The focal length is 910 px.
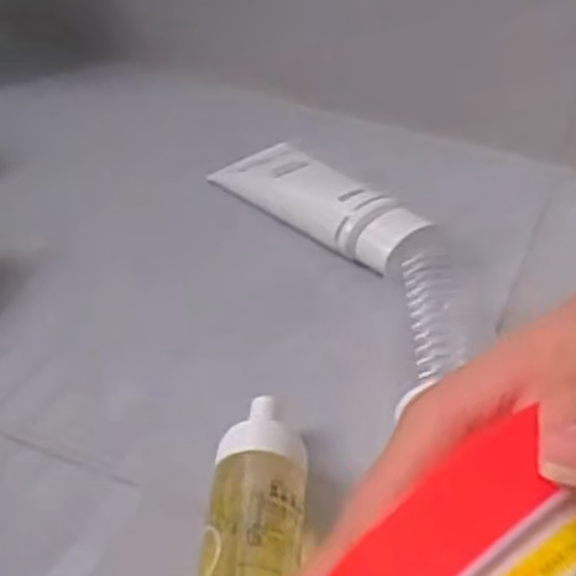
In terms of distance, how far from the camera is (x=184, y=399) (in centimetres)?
51.8

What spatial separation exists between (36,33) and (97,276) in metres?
0.318

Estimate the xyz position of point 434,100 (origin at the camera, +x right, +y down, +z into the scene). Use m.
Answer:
(0.118, -0.150, 0.737)

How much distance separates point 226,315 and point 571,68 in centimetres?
32.6

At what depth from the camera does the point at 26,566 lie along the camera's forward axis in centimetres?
43.8

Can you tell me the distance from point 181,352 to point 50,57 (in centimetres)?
41.4

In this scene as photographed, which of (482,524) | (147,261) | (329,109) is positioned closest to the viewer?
(482,524)

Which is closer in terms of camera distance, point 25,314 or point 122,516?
point 122,516

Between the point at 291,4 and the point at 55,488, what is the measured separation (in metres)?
0.455

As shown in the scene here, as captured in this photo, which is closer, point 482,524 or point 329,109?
point 482,524

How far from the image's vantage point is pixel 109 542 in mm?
449

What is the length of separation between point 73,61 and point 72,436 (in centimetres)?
45.9

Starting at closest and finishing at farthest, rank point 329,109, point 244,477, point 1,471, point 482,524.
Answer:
point 482,524, point 244,477, point 1,471, point 329,109

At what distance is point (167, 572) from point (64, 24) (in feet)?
1.753

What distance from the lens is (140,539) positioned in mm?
452

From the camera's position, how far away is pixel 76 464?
18.83 inches

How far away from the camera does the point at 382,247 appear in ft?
1.942

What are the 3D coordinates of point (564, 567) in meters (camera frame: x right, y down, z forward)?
(0.048, 0.049, 0.157)

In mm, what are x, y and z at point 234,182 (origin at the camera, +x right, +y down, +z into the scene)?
(-40, -79, 682)

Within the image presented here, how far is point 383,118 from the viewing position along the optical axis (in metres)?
0.759

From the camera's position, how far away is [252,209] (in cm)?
65.8

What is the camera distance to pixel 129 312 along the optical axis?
1.884 ft

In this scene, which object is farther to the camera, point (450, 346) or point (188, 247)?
point (188, 247)
